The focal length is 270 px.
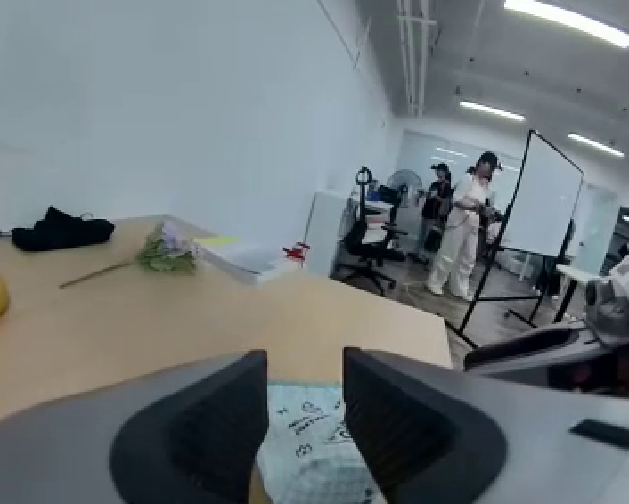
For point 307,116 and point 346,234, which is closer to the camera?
point 307,116

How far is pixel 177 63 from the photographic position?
0.725m

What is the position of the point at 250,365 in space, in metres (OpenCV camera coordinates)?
(-0.022, 0.040, 0.089)

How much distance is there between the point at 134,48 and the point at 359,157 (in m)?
3.013

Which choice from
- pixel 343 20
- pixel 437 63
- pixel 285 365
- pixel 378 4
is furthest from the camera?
pixel 437 63

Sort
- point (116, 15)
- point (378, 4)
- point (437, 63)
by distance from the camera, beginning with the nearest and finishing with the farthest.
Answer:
point (116, 15), point (378, 4), point (437, 63)

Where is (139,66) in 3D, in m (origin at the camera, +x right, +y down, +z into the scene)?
(-0.533, -0.558, 0.612)

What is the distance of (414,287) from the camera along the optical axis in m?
3.033

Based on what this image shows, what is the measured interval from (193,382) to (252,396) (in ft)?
0.089

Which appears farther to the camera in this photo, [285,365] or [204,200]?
[204,200]

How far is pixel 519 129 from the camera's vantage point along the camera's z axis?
415.3 cm

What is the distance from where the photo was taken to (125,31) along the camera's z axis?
1.689 feet

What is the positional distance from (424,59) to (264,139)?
2.883m

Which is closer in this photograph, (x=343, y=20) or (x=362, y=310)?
(x=362, y=310)

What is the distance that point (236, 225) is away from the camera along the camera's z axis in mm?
1434

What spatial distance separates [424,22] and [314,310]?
294.3 centimetres

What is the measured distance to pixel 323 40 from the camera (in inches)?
61.53

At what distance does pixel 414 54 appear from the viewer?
2.751m

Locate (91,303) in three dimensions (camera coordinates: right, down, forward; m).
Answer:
(-0.382, 0.099, 0.383)

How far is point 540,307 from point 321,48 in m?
4.004

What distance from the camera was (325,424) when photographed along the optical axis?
0.912 ft

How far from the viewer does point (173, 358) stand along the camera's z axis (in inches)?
13.67

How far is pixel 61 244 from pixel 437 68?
230.14 inches
